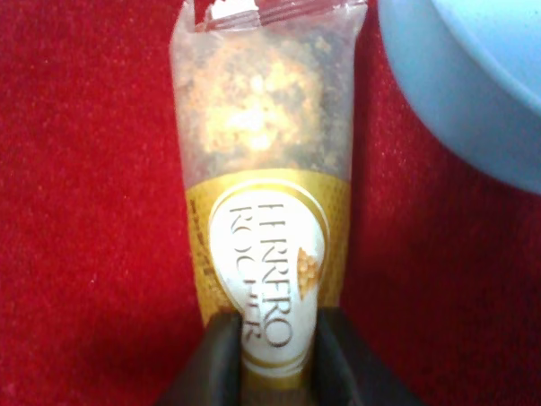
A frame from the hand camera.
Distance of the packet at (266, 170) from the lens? Approximately 10.9 centimeters.
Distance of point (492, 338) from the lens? Approximately 13.9 centimeters.
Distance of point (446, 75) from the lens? Approximately 11.8 centimeters.
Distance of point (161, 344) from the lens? Approximately 13.7 centimeters.
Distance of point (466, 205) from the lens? Approximately 14.5 centimeters.
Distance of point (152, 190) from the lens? Approximately 14.4 centimeters.
